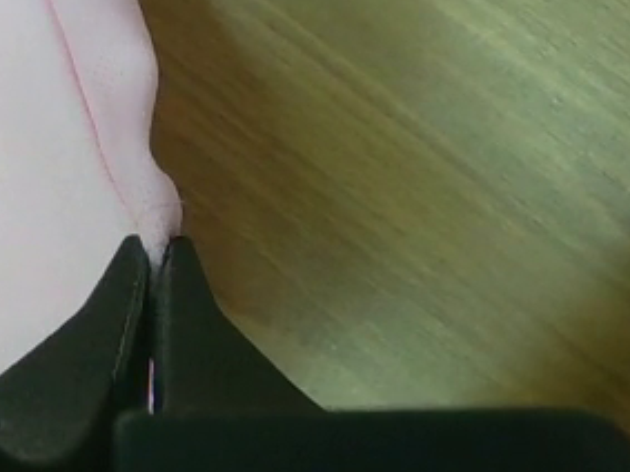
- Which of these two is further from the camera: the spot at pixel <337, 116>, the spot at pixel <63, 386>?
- The spot at pixel <337, 116> is further.
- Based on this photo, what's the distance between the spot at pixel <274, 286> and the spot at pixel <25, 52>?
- I'd say 0.091 m.
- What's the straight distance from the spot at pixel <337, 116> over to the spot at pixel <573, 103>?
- roughly 0.057 m
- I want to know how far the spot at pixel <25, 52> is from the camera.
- 0.222 m, roughly.
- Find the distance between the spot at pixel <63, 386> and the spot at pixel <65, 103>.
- Approximately 0.154 m.
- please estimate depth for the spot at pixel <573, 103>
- I'd say 0.220 m.
